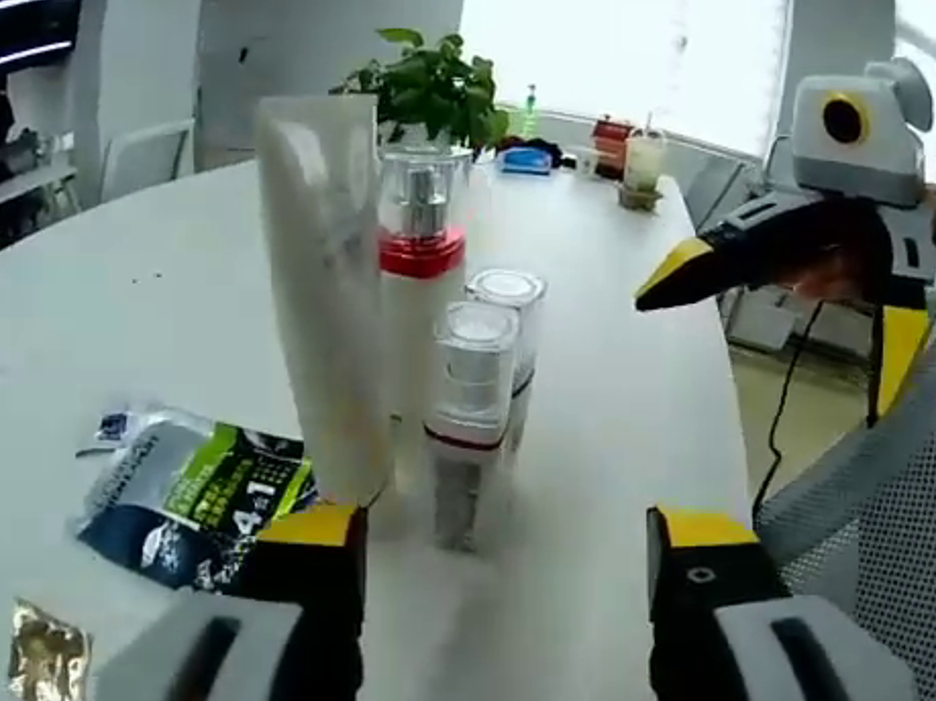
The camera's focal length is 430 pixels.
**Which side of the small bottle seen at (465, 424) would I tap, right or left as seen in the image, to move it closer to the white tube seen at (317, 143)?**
right

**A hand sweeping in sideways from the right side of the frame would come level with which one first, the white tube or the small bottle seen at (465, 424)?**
the small bottle

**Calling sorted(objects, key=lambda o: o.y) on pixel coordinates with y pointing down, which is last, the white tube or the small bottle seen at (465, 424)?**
the small bottle

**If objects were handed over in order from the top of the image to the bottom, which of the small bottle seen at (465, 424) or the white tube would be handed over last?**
the small bottle

